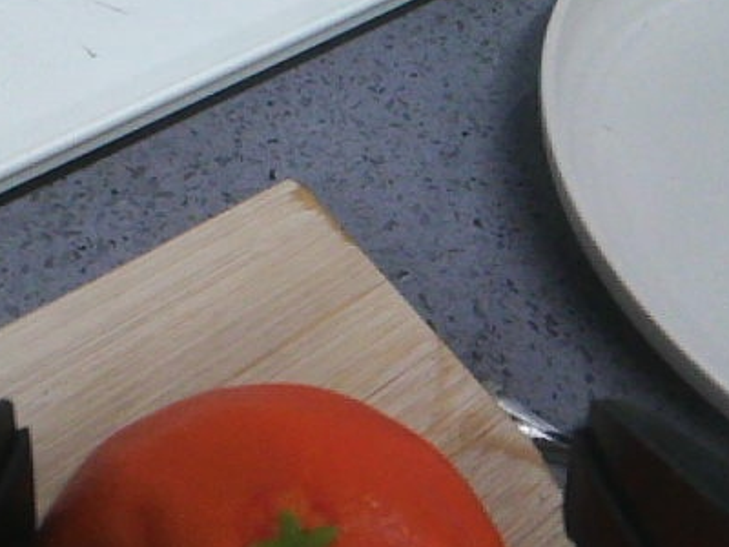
Q: Given point (x=678, y=434) and point (x=110, y=150), return the one farther from the camera.
A) point (x=110, y=150)
B) point (x=678, y=434)
A: A
Q: Who's closer to the camera, point (x=520, y=341) or point (x=489, y=498)?
A) point (x=520, y=341)
B) point (x=489, y=498)
A: B
Q: How far off is point (x=237, y=374) from whoever took this picture?
A) 361 millimeters
B) 176 millimeters
C) 86 millimeters
D) 740 millimeters
A: B
